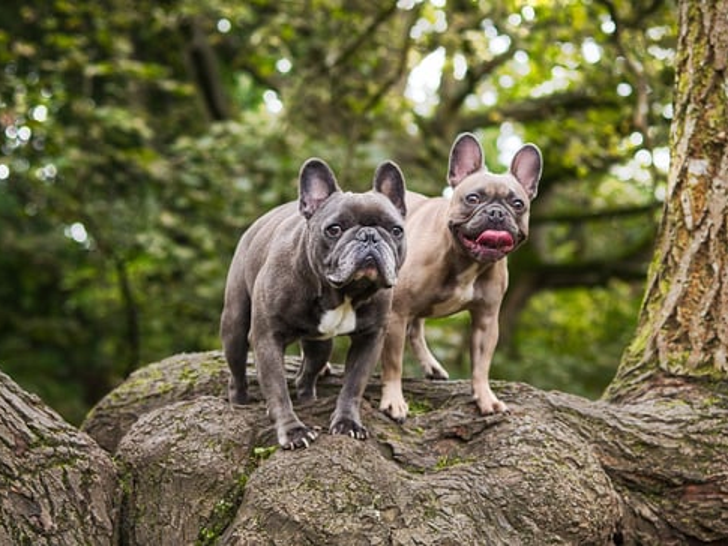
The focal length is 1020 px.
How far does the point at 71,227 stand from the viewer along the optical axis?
15216 millimetres

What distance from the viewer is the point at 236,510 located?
5049 mm

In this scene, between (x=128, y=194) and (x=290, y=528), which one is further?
(x=128, y=194)

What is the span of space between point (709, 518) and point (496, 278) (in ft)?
5.90

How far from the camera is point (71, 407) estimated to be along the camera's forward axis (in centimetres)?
1539

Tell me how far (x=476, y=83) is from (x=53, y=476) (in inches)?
429

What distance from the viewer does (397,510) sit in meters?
4.79

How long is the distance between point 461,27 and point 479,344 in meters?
7.94

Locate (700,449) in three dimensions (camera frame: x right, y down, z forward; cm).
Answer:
(194, 102, 582)

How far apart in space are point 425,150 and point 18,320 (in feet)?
23.7

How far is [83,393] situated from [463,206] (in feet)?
41.5

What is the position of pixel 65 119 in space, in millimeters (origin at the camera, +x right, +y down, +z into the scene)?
(-4393, -2265, 15163)

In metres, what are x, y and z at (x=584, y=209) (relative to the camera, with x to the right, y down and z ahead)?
(3.84, -1.11, 17.64)

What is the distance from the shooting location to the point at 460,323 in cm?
1486

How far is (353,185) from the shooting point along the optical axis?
12463 mm

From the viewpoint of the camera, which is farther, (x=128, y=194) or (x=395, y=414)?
(x=128, y=194)

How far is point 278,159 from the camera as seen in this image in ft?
43.2

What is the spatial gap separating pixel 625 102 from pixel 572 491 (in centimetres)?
834

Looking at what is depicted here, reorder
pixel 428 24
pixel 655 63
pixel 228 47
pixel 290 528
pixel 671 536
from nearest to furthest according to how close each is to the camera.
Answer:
pixel 290 528, pixel 671 536, pixel 655 63, pixel 428 24, pixel 228 47

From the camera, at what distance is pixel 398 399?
573 cm

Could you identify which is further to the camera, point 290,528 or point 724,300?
point 724,300

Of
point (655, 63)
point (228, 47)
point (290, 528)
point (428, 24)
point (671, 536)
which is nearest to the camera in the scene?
point (290, 528)

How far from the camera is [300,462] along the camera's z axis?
194 inches
